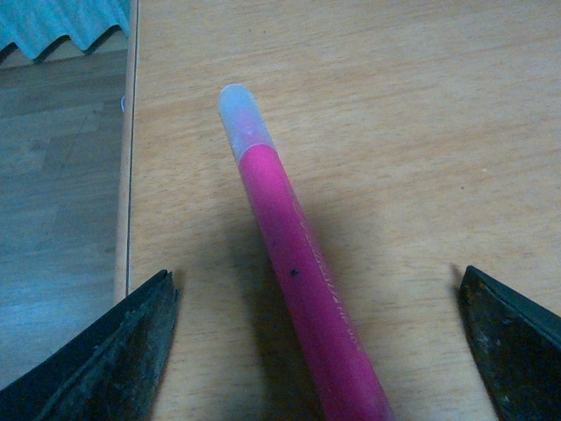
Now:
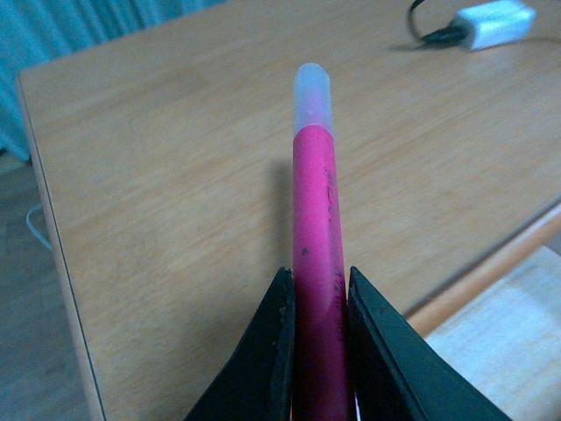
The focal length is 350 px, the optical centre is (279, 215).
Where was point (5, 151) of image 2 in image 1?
[120, 28]
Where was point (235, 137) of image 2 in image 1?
[395, 46]
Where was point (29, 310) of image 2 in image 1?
[105, 187]
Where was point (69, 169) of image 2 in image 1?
[168, 35]
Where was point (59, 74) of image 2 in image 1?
out of view
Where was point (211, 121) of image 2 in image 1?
[365, 17]
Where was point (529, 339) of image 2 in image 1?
out of view
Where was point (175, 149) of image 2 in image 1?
[307, 42]
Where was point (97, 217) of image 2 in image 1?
[185, 104]
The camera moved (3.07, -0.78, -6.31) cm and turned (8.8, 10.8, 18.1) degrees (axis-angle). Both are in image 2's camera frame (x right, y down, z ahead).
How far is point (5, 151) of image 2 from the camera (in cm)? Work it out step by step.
In image 1: (120, 28)
Lens distortion: small
Without the rotation = (120, 28) rotated by (-8.8, -10.8, -18.1) degrees = (-2, 144)
Parallax in x = -2 - 5 = -7 px, too small to triangulate
Depth by eye: about 105.4 cm
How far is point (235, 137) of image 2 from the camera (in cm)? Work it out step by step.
In image 1: (395, 46)
Lens distortion: small
Without the rotation = (395, 46) rotated by (-8.8, -10.8, -18.1) degrees = (277, 96)
Parallax in x = 277 - 235 = 42 px
Pixels from centre = 277 - 279 = -2 px
Depth = (focal length * move right - pixels from centre * move ahead) / parallax = (350 * 3.07 - (-2) * (-6.31)) / 42 = (1074.5 - 12.62) / 42 = 1061.88 / 42 = 25.3 cm
